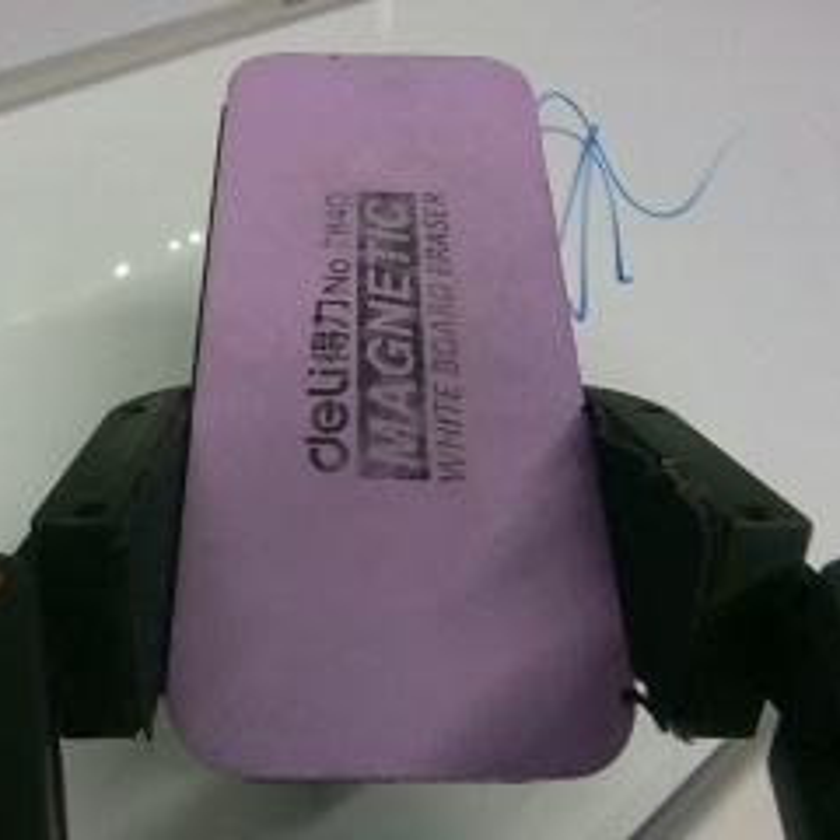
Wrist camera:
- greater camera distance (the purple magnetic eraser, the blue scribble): the blue scribble
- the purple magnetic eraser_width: 46 mm
